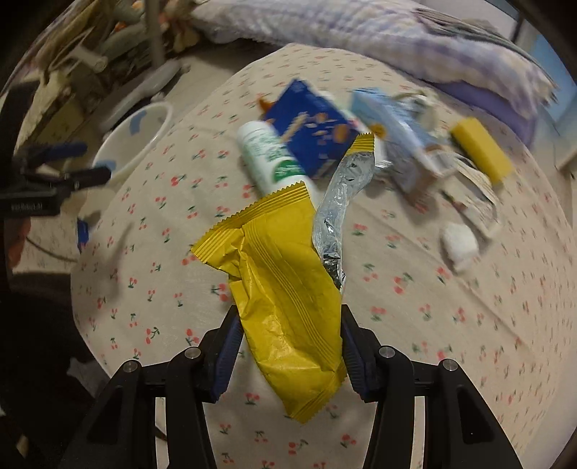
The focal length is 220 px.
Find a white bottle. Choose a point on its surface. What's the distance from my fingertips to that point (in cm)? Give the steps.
Where the fingertips would meet: at (292, 315), depth ≈ 12.9 cm
White bottle: at (269, 159), depth ≈ 16.7 cm
Ahead = object depth − fingertip depth = 16.7 − 12.9 = 3.8 cm
Right of the fingertips ≈ -1.8 cm
Down from the fingertips ≈ -11.3 cm
Distance = √(ahead² + right² + down²) = √(3.8² + (-1.8)² + (-11.3)²) = 12.1 cm
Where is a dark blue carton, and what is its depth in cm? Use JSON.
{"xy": [307, 126], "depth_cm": 17.5}
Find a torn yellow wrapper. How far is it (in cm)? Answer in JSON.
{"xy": [285, 289], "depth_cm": 10.8}
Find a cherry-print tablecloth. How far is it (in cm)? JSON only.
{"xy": [451, 325], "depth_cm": 15.1}
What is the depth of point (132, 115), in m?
0.293
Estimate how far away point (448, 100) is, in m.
0.229
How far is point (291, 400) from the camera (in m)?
0.098
